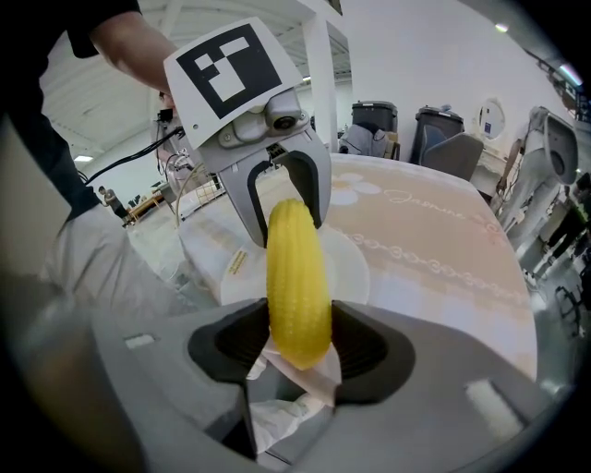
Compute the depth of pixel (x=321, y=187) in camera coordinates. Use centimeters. The camera is 15.8 centimeters from pixel (x=321, y=187).
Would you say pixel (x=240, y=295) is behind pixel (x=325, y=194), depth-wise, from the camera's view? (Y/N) N
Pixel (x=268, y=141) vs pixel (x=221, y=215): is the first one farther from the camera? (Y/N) N
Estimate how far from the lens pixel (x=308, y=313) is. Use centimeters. I'd say 8.5 centimeters.
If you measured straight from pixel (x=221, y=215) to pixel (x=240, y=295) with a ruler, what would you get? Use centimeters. They're about 19.7 centimeters apart.
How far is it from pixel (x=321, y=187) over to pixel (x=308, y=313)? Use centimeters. Just about 13.2 centimeters.
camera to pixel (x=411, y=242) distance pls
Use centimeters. 16.9 centimeters.
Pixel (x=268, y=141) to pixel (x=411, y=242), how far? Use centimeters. Around 22.3 centimeters.
